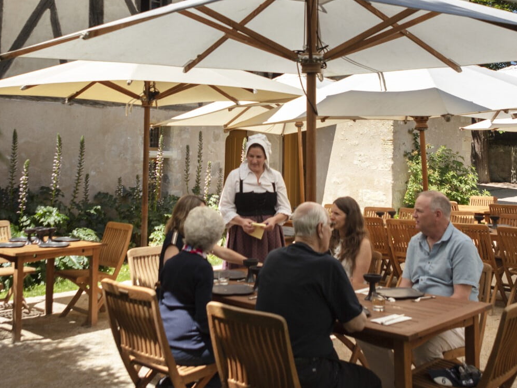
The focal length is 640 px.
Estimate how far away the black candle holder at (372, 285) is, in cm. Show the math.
Edges: (369, 273), (371, 300)
Physical size ~ 15.7 cm
Size in pixels = sqrt((371 - 369)**2 + (300 - 273)**2) = 27 px
Distance from the camera = focal length * physical size / size in pixels = 640 * 15.7 / 27 = 372.1 cm
